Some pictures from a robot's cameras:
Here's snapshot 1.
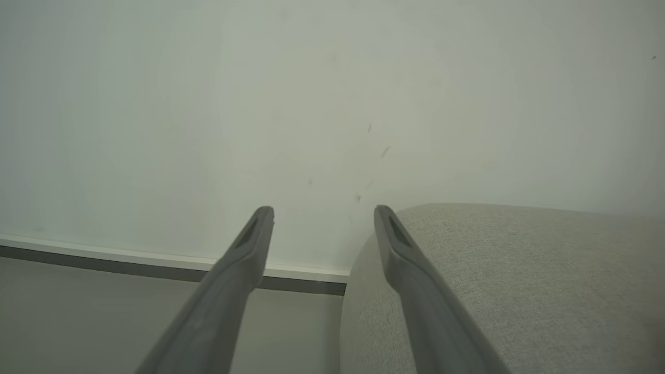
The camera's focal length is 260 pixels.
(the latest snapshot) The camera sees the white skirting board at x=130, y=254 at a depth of 52.9 centimetres.
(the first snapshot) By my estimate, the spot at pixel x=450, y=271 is 20.1 centimetres from the camera.
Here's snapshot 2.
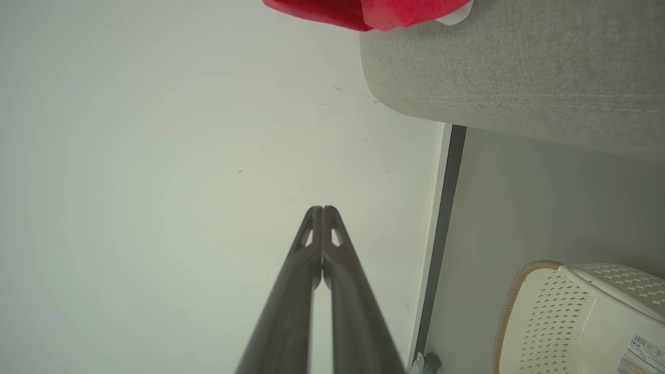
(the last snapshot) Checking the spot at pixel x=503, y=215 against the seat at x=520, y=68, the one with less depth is the seat at x=520, y=68.
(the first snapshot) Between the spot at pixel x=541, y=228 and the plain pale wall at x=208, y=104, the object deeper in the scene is the plain pale wall at x=208, y=104.
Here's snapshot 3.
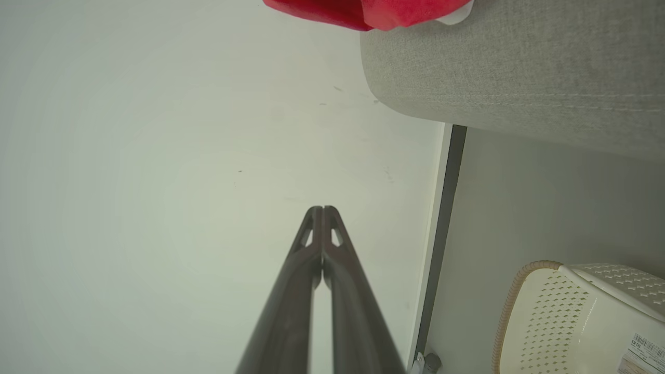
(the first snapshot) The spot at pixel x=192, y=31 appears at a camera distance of 34.4 centimetres.
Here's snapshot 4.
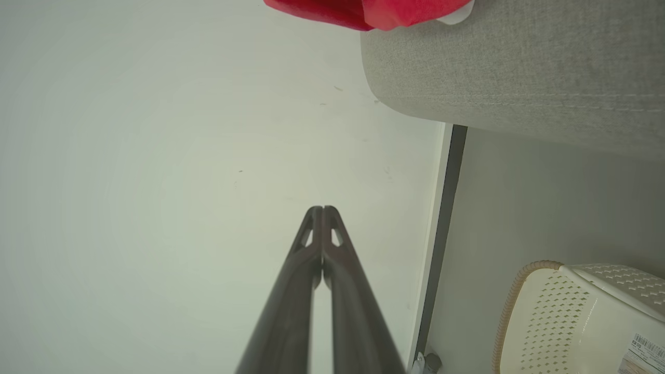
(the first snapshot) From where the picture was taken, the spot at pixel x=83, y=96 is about 39.1 centimetres away.
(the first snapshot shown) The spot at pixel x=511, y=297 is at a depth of 16.7 centimetres.
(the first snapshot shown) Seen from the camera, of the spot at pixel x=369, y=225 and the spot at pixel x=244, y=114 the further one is the spot at pixel x=369, y=225.
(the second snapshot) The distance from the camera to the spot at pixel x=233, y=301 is 78.2 centimetres.
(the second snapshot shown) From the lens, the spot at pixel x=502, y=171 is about 57.3 centimetres away.
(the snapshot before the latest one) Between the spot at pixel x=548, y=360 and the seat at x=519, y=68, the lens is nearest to the seat at x=519, y=68.
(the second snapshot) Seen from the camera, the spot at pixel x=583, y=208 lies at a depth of 41.0 centimetres.
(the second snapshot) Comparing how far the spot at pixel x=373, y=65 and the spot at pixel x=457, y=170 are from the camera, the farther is the spot at pixel x=457, y=170.
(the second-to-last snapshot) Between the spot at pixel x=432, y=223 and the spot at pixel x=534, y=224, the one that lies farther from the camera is the spot at pixel x=432, y=223.
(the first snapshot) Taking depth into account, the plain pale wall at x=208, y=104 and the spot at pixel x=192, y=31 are 9.5 centimetres apart.
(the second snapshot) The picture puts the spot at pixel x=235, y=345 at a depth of 87.1 centimetres.
